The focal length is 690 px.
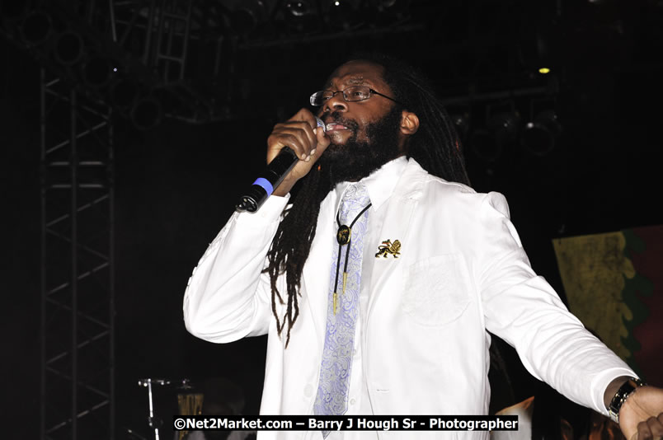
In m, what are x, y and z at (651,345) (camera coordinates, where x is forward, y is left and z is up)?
(5.56, -2.57, -1.01)

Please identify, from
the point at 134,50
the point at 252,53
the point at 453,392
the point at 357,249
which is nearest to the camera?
the point at 453,392

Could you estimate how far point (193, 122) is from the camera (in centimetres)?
707

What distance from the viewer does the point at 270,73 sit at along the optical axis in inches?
249

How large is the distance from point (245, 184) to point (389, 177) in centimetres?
544

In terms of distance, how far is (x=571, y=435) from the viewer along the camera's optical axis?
12.4 ft

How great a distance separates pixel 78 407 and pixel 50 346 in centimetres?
65

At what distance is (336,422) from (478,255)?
0.51 m

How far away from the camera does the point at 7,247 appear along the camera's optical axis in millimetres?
5945

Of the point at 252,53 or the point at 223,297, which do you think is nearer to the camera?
the point at 223,297

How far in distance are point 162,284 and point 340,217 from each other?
5.69m

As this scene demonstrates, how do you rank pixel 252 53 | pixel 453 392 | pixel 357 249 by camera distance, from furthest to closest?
pixel 252 53 > pixel 357 249 > pixel 453 392

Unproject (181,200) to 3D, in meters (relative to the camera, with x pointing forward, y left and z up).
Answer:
(7.37, 1.60, 0.21)

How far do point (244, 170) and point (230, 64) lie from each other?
50.3 inches

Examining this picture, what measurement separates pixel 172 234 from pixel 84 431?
83.4 inches

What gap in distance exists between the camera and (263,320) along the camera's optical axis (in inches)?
75.9

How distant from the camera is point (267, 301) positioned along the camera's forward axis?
6.35ft

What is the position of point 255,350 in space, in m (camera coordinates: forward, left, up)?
(7.30, 0.80, -1.38)

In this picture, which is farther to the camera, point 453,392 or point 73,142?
point 73,142

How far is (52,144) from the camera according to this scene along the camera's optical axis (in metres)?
6.47

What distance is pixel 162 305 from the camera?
24.0 ft

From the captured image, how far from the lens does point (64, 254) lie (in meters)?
6.68

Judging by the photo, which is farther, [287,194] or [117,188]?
[117,188]
